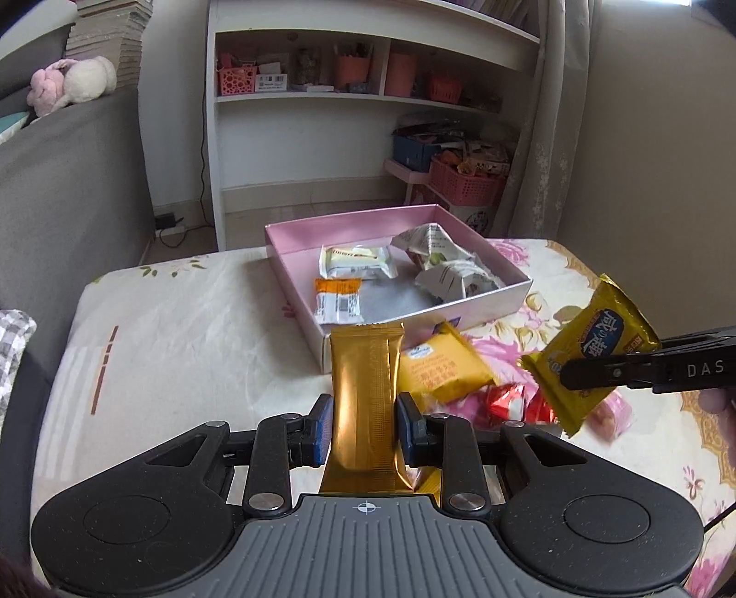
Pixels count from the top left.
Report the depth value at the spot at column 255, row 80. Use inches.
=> approx. 29.2 in
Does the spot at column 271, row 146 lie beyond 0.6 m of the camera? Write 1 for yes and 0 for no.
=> 1
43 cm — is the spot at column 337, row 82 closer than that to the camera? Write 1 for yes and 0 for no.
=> 0
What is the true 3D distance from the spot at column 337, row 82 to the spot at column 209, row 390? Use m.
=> approx. 0.989 m
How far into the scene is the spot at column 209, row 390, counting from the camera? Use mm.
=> approx. 261 mm
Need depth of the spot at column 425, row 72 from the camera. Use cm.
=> approx. 95.4 cm
